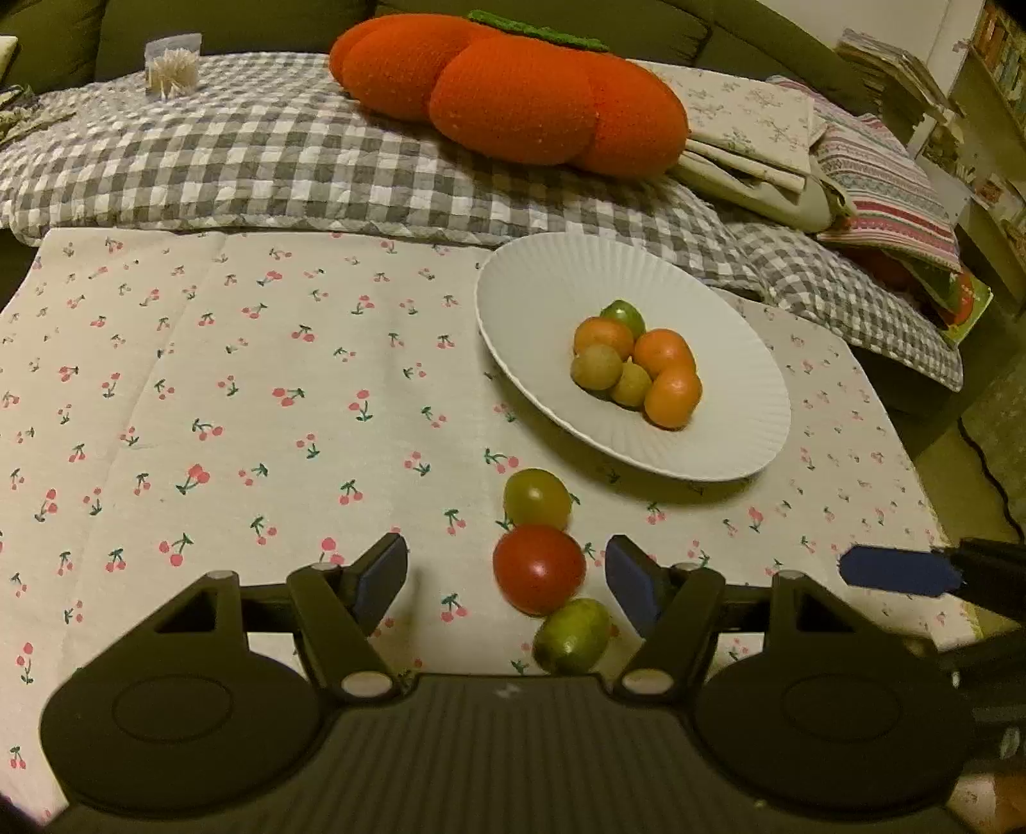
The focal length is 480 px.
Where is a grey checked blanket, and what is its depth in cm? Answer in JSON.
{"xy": [269, 145], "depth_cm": 29.1}
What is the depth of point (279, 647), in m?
0.153
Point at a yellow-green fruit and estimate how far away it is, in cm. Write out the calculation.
Position in the image: (596, 369)
Edge pixels: (578, 384), (616, 352)
Size in pixels = sqrt((616 - 578)**2 + (384 - 352)**2) = 50 px
Actual size ~ 2.8 cm
Distance = focal length * actual size / size in pixels = 480 * 2.8 / 50 = 26.9 cm
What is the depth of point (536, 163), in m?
0.341
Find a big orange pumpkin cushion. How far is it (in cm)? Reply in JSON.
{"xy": [521, 99], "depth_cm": 28.9}
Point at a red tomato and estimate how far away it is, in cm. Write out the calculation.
Position in the image: (536, 562)
Edge pixels: (515, 528), (562, 604)
Size in pixels = sqrt((562 - 515)**2 + (604 - 528)**2) = 89 px
Actual size ~ 3.6 cm
Distance = focal length * actual size / size in pixels = 480 * 3.6 / 89 = 19.4 cm
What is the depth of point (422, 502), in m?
0.212
